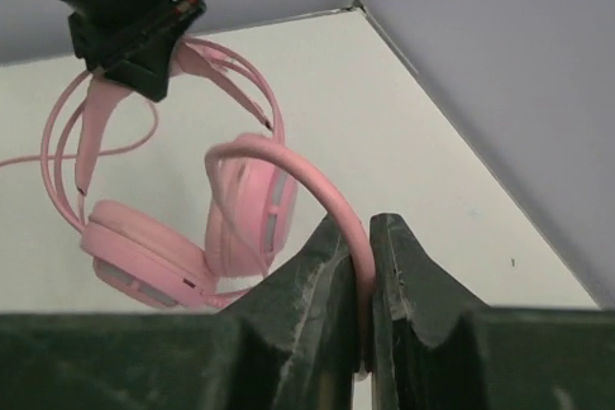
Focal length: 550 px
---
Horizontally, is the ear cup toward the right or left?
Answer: left
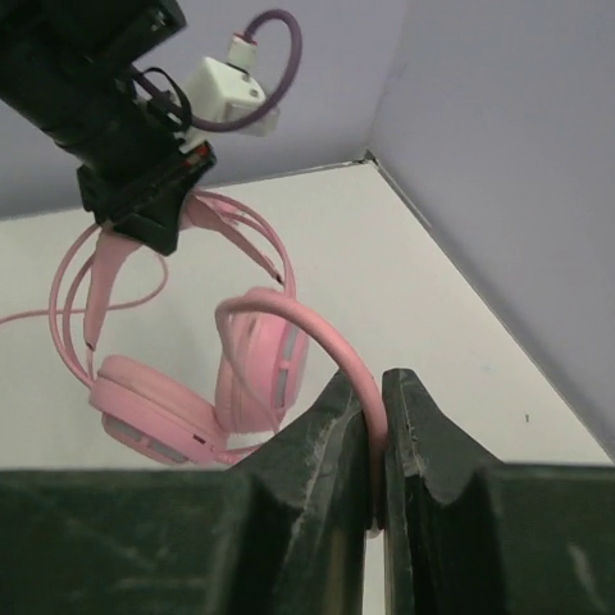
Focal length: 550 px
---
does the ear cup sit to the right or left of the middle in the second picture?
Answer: left
